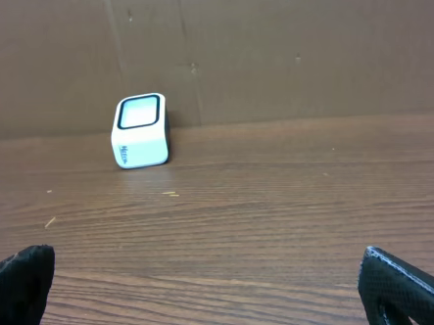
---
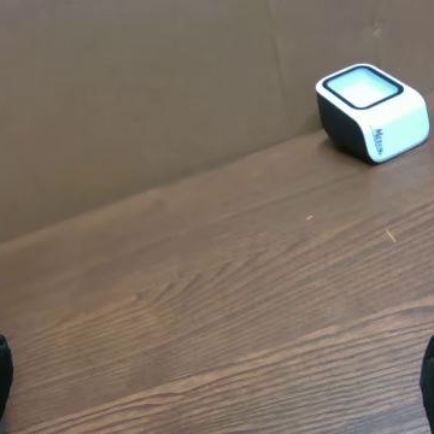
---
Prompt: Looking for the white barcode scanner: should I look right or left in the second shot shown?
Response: Right

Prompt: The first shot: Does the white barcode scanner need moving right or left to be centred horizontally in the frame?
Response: Right

